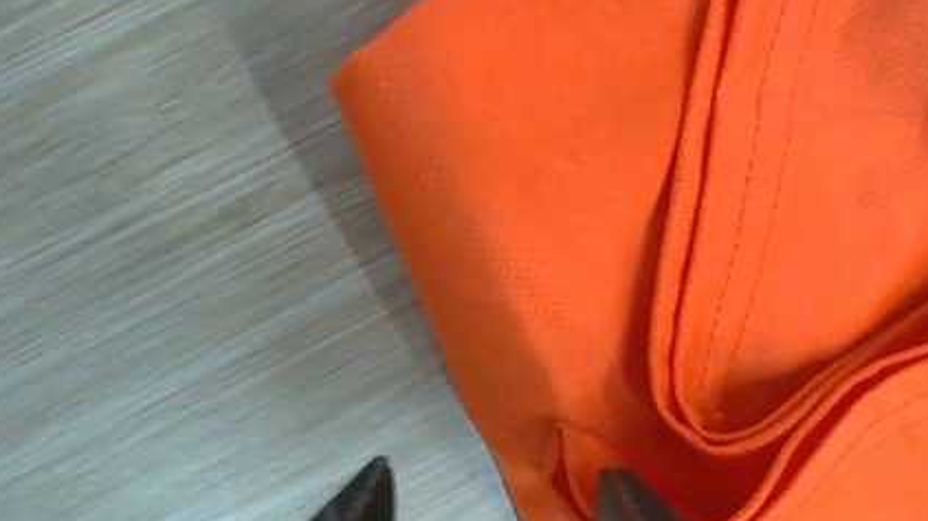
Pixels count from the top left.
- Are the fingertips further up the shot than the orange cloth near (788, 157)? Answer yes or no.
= no
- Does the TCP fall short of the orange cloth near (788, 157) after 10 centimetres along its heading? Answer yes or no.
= no
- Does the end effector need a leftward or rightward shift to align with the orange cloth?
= right
